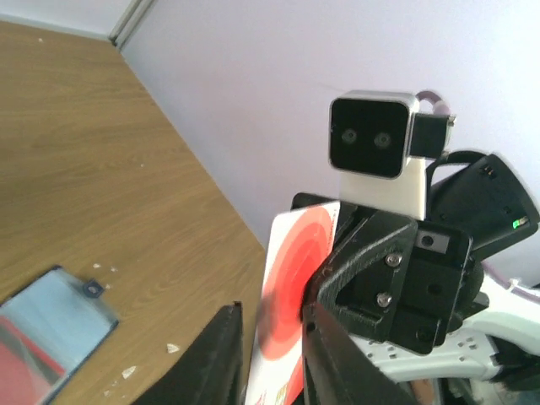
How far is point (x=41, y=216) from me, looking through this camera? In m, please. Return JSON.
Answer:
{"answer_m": 0.412}
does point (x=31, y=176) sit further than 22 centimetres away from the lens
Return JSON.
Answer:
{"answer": true}
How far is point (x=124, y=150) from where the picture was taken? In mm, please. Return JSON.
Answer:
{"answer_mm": 581}
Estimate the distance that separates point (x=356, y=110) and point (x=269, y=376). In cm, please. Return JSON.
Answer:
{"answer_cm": 13.3}
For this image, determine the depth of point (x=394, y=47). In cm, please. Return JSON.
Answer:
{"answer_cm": 57.6}
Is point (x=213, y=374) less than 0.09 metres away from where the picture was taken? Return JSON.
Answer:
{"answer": true}
